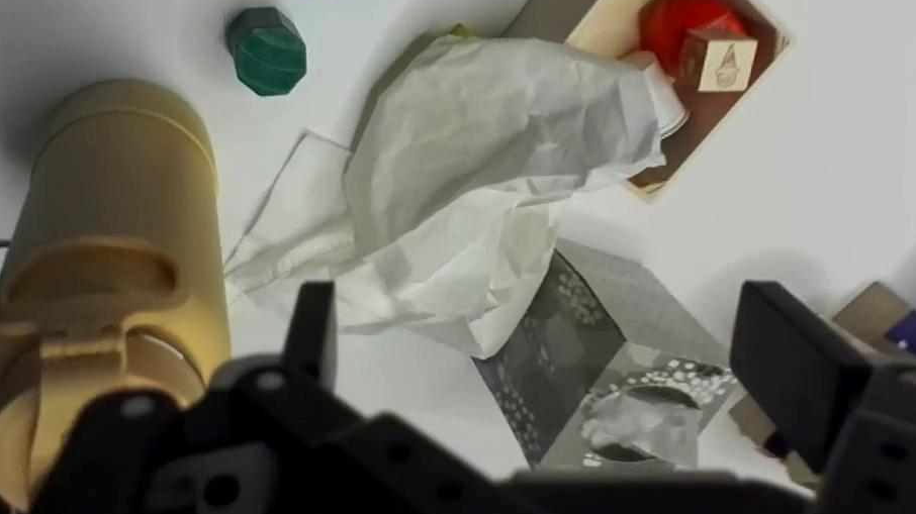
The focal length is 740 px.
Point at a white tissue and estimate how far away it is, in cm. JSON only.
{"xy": [511, 124], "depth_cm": 42.5}
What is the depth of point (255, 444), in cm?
10.9
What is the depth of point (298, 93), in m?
0.457
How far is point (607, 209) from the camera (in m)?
0.565
